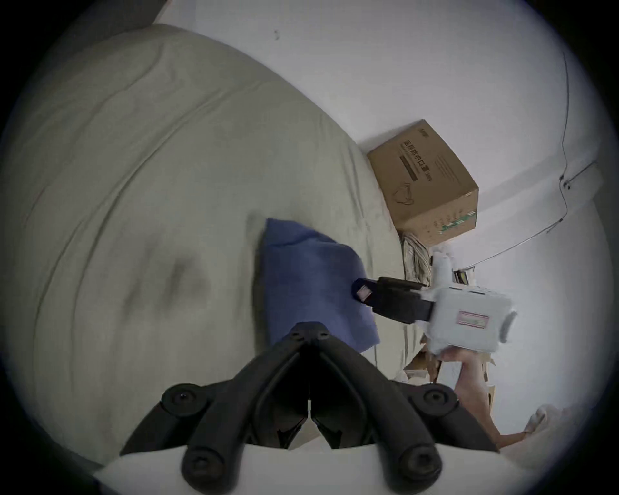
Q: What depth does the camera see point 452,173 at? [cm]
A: Somewhere near 69.3 centimetres.
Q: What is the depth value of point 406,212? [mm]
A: Somewhere near 849 millimetres.
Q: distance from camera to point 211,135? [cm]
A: About 22.4 centimetres from the camera.
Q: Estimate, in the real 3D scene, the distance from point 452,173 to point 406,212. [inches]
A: They're about 13.2 inches apart.
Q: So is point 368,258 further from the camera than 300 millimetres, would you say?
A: yes
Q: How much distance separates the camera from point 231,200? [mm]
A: The camera is 219 millimetres from point 231,200.
